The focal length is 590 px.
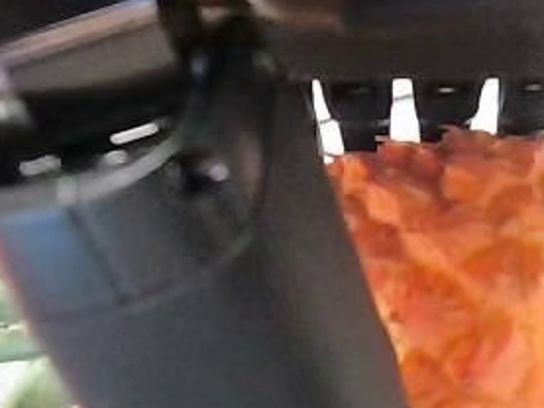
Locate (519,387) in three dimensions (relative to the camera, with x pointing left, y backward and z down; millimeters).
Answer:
(-42, -94, 32)

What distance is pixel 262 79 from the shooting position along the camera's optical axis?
60 mm

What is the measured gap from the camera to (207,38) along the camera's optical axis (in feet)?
0.188

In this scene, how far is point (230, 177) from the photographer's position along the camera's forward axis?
52mm

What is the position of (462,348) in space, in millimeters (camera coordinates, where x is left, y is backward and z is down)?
(-32, -96, 25)

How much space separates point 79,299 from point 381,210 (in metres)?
0.064

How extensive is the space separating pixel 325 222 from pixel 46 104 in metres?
0.027

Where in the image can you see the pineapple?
(491,305)

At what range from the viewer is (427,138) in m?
0.119

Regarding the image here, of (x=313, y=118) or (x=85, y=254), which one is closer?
(x=85, y=254)

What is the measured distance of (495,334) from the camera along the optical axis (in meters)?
0.096

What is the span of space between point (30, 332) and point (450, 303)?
0.066 m

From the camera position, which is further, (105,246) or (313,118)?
(313,118)

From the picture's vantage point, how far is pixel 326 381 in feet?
0.203

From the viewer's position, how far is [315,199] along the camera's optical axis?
0.062 meters

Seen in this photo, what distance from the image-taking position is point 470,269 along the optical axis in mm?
99
